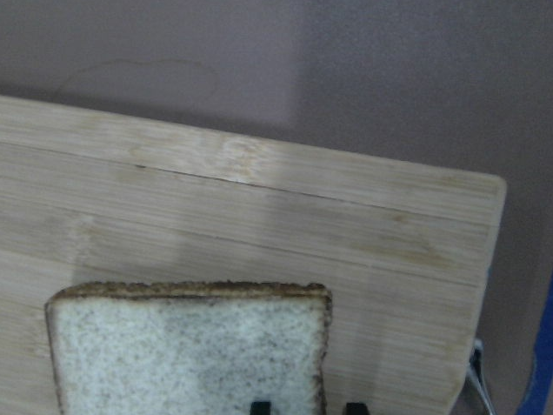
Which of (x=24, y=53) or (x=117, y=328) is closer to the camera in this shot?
(x=117, y=328)

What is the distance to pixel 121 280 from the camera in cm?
16.5

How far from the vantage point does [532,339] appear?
0.16 m

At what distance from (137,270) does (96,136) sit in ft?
0.19

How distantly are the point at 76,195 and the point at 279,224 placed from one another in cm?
8.4

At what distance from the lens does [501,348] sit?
0.534ft

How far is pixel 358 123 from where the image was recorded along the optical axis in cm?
16.4

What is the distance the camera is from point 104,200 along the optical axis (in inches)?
6.43

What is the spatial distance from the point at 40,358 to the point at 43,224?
0.192 feet

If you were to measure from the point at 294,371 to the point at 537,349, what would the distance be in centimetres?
10.0

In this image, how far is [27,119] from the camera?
0.17 metres

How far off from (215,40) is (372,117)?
0.07m

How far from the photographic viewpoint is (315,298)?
140mm

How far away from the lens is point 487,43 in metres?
0.15

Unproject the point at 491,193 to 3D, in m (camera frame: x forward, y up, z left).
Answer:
(0.143, 0.005, -0.077)

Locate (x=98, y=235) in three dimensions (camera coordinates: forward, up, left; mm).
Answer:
(165, -11, 73)

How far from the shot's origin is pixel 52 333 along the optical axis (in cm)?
14.7

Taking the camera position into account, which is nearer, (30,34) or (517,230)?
(517,230)

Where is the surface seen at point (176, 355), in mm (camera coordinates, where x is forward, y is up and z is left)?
(145, -53, 36)

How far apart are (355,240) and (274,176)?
0.128ft
